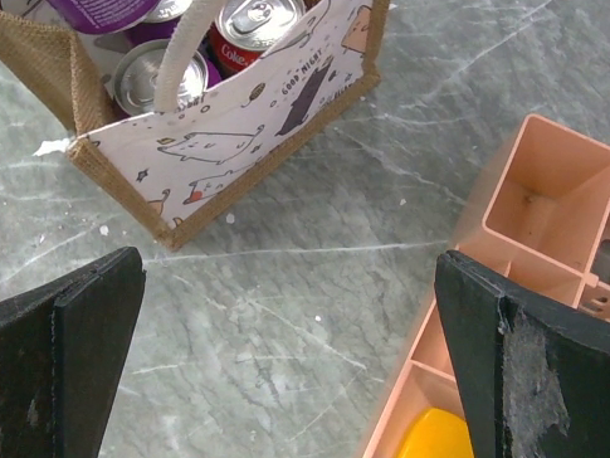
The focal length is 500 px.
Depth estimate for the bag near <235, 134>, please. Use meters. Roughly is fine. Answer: 0.29
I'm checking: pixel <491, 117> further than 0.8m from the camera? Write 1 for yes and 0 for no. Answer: 0
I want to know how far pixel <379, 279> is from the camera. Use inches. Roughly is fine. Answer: 14
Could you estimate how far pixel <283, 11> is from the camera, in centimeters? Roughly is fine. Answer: 29
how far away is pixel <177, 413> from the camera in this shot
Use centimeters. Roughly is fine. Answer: 34
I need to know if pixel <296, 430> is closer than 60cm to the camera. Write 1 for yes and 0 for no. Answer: 1
